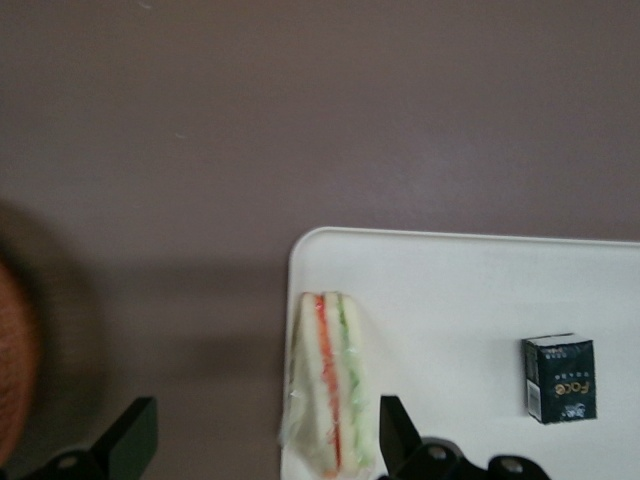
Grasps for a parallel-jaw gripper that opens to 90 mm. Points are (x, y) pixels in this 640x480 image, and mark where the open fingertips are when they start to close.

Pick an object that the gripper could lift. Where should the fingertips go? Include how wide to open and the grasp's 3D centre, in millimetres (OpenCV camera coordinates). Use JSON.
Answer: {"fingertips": [[524, 418], [551, 327]], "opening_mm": 90, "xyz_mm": [203, 120, 363]}

